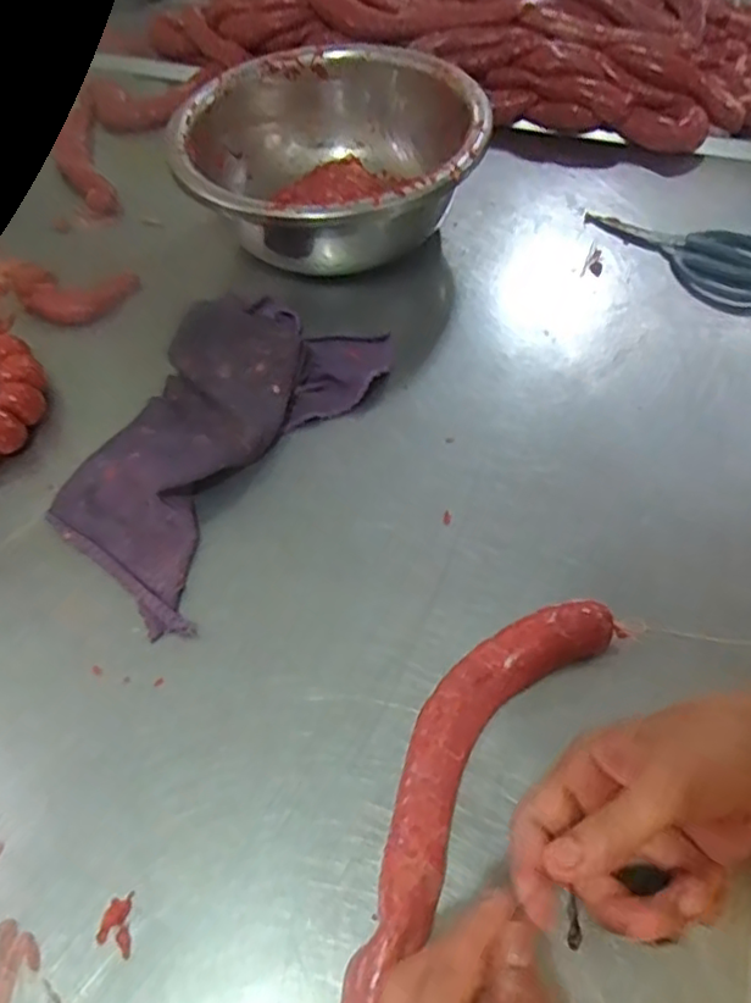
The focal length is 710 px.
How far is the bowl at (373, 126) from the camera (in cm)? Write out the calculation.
Edge pixels: (165, 140), (491, 138)
Actual size ≈ 31.5 cm
Apparent size = √((491 - 165)² + (140 - 138)²) = 326 px
Depth = focal length × actual size / apparent size = 710 × 31.5 / 326 = 68.6 cm
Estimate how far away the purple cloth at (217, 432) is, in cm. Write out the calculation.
Edge pixels: (375, 337), (151, 640)
Actual size ≈ 29.8 cm
Apparent size = √((375 - 151)² + (640 - 337)²) = 377 px
Depth = focal length × actual size / apparent size = 710 × 29.8 / 377 = 56.1 cm
